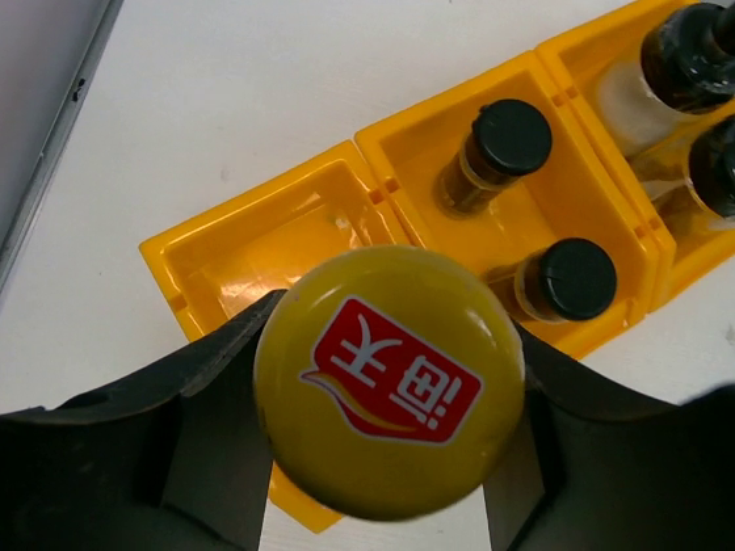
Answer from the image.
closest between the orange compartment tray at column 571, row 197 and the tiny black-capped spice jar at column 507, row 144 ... tiny black-capped spice jar
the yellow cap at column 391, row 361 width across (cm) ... 4.5
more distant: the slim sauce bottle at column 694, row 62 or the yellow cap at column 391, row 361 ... slim sauce bottle
